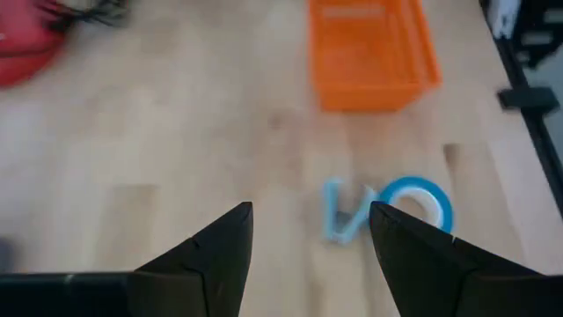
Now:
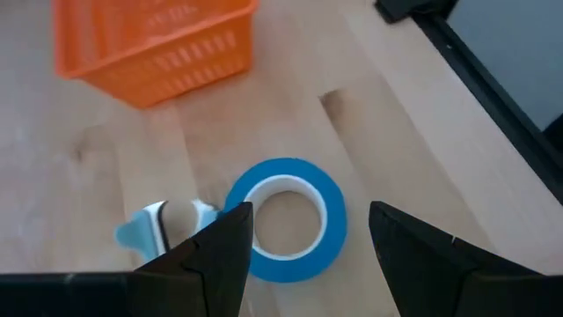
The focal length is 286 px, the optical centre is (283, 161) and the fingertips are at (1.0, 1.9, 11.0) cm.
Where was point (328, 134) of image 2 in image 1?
[443, 170]
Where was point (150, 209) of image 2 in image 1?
[335, 181]
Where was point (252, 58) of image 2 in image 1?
[406, 105]
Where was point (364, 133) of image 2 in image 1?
[467, 178]
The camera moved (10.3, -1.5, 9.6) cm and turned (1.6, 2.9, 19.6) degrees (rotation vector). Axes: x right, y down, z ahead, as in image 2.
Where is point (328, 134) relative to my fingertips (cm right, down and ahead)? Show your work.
Same point in image 1: (443, 170)
Lens distortion: small
Without the rotation = (443, 170) rotated by (-1.6, -2.9, -19.6) degrees = (420, 127)
Parallax in x = 420 − 328 = 92 px
Pixels from centre = 420 − 283 = 137 px
Depth = (focal length × move right − pixels from centre × move ahead) ÷ parallax = (286 × 10.3 − 137 × 9.6) ÷ 92 = (2945.8 − 1315.2) ÷ 92 = 1630.6 ÷ 92 = 17.7 cm
Right of the camera = (x − centre x) × depth ÷ focal length = (328 − 283) × 17.7 ÷ 286 = 2.8 cm
Down from the camera = (y − centre y) × depth ÷ focal length = (134 − 161) × 17.7 ÷ 286 = -1.7 cm
From the fingertips = (right, down, depth) − fingertips = (2.8, -1.7, 17.7) − (1.0, 1.9, 11.0) = (1.8, -3.6, 6.7) cm
Is that point where the fingertips would close? no
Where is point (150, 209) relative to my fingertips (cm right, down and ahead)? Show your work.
Same point in image 1: (335, 181)
Lens distortion: small
Without the rotation = (335, 181) rotated by (-1.6, -2.9, -19.6) degrees = (326, 173)
Parallax in x = 326 − 150 = 176 px
Pixels from centre = 326 − 283 = 43 px
Depth = (focal length × move right − pixels from centre × move ahead) ÷ parallax = (286 × 10.3 − 43 × 9.6) ÷ 176 = (2945.8 − 412.8) ÷ 176 = 2533 ÷ 176 = 14.4 cm
Right of the camera = (x − centre x) × depth ÷ focal length = (150 − 283) × 14.4 ÷ 286 = -6.7 cm
Down from the camera = (y − centre y) × depth ÷ focal length = (209 − 161) × 14.4 ÷ 286 = 2.4 cm
From the fingertips = (right, down, depth) − fingertips = (-6.7, 2.4, 14.4) − (1.0, 1.9, 11.0) = (-7.7, 0.5, 3.4) cm
Is that point where the fingertips would close? no
